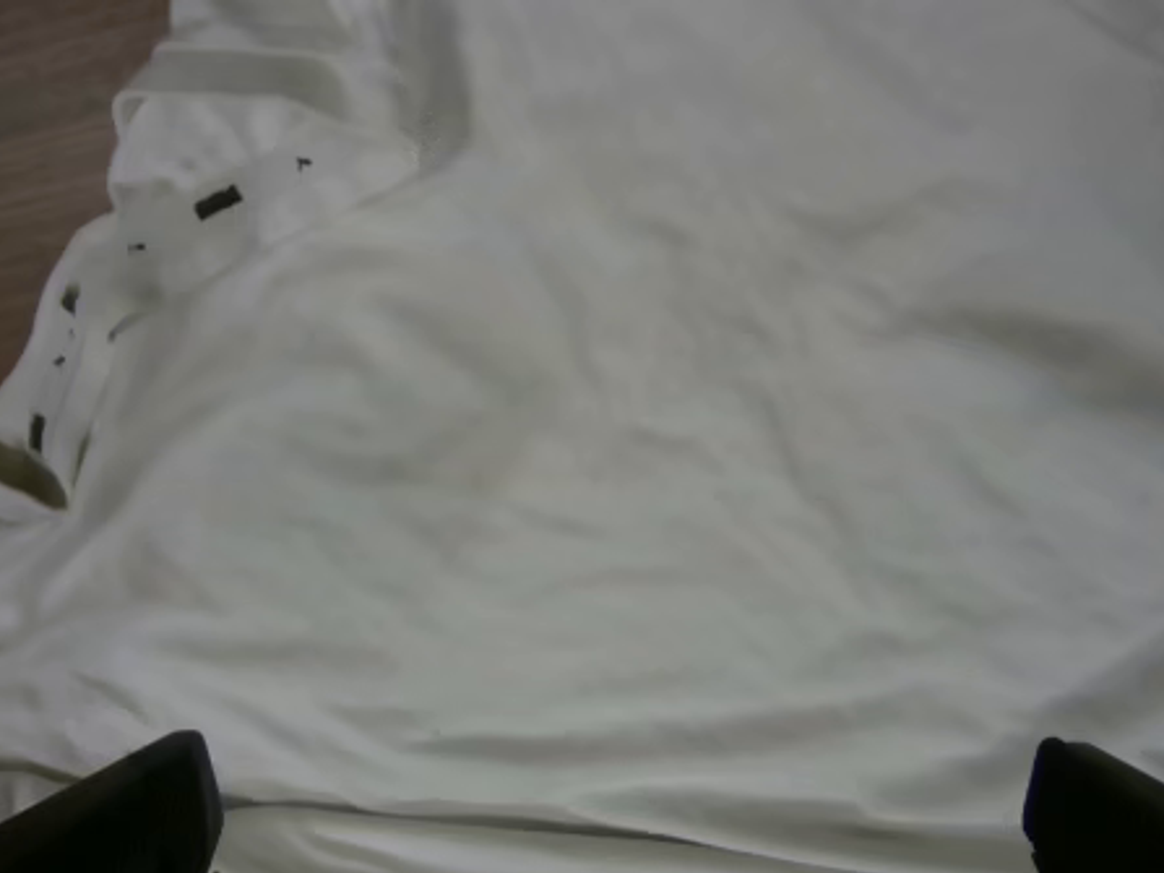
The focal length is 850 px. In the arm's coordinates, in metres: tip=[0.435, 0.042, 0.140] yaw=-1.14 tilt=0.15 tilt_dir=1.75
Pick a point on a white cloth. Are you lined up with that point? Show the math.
White cloth: pixel (779, 405)
Where the gripper would land: (720, 387)
Offset right in the picture: about 0.016 m
Offset up in the picture: about -0.004 m
Picture right, in the arm's axes = (cos(yaw), sin(yaw)) = (cos(-1.14), sin(-1.14)) = (0.418, -0.909)
Picture up, in the arm's axes = (-sin(yaw), cos(yaw)) = (0.909, 0.418)
Move = offset right * picture right + offset up * picture up = 0.016 * (0.418, -0.909) + (-0.004) * (0.909, 0.418) = (0.003, -0.016) m
Target = tip + move = (0.435, 0.042) + (0.003, -0.016) = (0.438, 0.026) m
Distance to move = sqrt(0.003^2 + (-0.016)^2) = 0.016 m
Lined up (within 0.02 m)? 0.016 < 0.02, so yes
